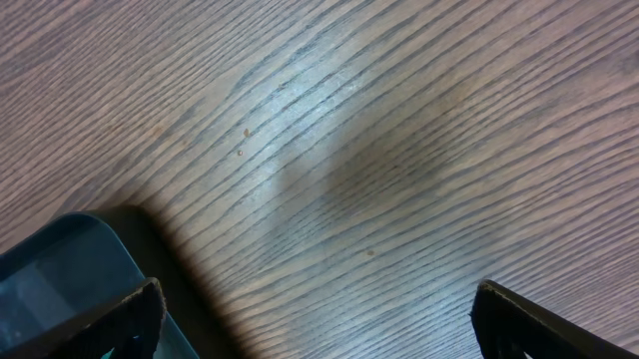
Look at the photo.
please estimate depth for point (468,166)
20.2 centimetres.
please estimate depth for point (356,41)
19.5 centimetres.
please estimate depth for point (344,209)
21.4 centimetres.
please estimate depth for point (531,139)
19.6 centimetres.
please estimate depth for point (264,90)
20.5 centimetres.
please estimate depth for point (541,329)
6.7 centimetres.
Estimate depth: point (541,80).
19.0 centimetres.
